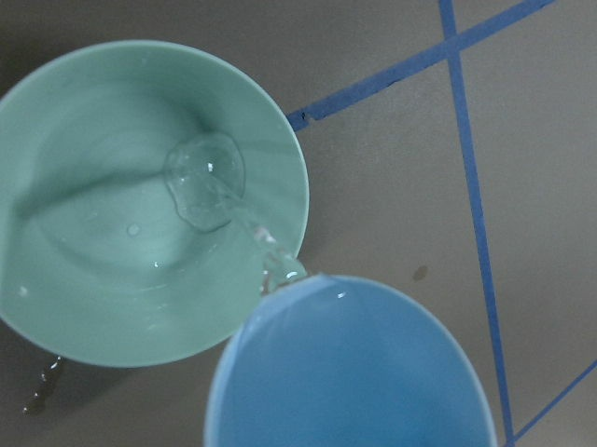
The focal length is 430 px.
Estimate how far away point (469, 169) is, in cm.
28.9
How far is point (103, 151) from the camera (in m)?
0.175
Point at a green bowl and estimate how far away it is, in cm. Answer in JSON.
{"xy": [113, 283], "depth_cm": 18.6}
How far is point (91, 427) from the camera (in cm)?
21.3
